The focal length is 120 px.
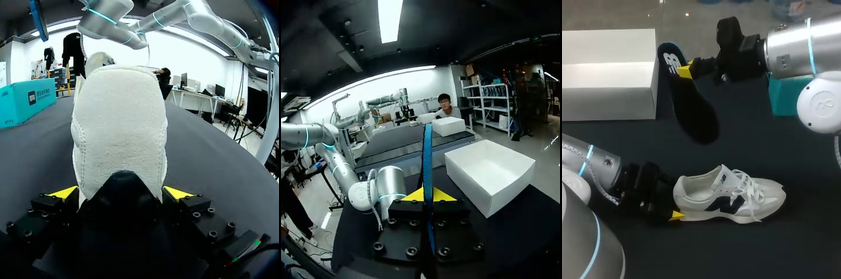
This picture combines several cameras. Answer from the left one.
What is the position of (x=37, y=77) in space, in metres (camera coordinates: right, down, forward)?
(-2.702, -1.757, 2.140)

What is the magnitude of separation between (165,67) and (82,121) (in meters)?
3.582

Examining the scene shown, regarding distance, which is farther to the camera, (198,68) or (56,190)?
(198,68)

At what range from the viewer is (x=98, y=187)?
0.070 m

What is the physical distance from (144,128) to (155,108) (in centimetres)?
1.4

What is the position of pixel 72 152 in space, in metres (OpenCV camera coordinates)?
(-0.111, 0.022, 0.181)

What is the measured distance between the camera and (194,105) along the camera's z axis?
12.102 ft

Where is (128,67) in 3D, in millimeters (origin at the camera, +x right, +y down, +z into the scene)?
(-5, -46, 69)

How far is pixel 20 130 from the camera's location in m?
0.234

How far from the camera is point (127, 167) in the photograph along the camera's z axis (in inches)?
2.80

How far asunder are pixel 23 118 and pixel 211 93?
4703 mm

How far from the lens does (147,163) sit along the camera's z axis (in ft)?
0.243

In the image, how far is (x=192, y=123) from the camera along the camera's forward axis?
372 millimetres

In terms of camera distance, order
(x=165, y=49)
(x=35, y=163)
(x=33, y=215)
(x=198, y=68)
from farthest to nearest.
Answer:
(x=198, y=68)
(x=165, y=49)
(x=35, y=163)
(x=33, y=215)

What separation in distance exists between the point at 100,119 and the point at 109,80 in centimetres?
2.5

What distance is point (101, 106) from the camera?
67 millimetres

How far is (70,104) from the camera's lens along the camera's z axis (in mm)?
511

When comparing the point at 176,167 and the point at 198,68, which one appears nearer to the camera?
the point at 176,167

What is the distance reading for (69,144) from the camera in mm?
200

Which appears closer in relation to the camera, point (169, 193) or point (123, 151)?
point (123, 151)

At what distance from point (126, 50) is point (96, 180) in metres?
3.347

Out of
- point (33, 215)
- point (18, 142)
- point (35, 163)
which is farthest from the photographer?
point (18, 142)

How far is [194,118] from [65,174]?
1.471ft
